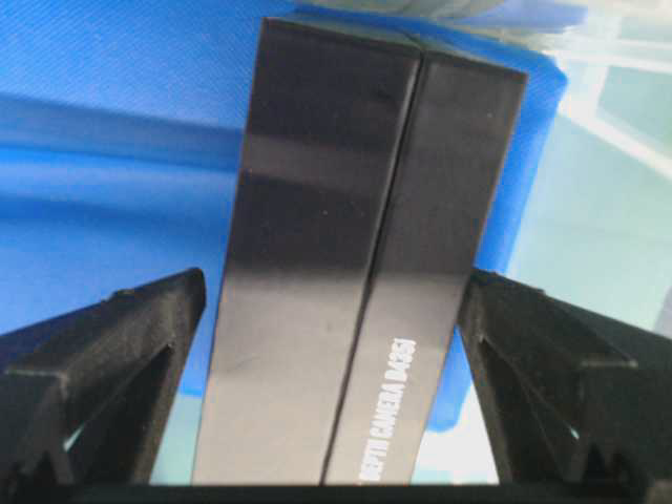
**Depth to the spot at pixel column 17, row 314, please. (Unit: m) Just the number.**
0.248

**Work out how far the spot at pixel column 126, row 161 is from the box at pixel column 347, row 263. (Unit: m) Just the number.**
0.115

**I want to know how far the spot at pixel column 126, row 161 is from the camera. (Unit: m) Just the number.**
0.225

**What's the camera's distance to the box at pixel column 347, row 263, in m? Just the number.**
0.141

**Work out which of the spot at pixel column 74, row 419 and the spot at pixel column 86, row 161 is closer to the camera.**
spot at pixel column 74, row 419

